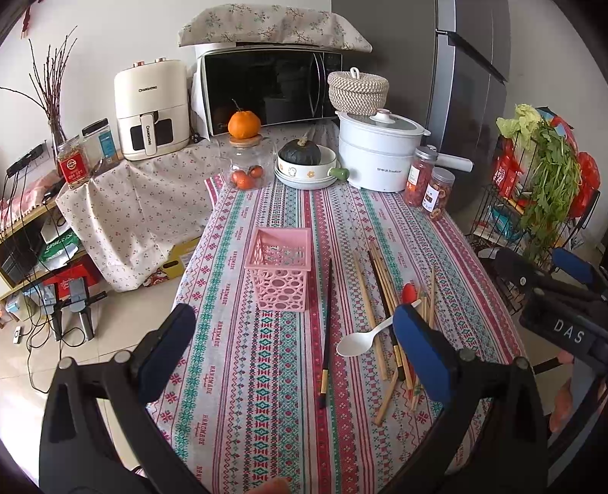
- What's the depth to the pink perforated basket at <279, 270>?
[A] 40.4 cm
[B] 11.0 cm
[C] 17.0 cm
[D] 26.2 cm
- D
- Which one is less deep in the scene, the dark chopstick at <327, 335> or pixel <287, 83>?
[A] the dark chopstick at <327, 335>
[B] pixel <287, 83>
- A
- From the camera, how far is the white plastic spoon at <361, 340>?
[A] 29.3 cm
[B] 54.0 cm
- A
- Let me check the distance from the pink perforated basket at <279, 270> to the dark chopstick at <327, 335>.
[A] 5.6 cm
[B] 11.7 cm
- B
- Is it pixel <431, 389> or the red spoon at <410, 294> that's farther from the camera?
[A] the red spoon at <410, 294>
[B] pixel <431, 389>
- A
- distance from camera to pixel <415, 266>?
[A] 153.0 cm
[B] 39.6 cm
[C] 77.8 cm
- B
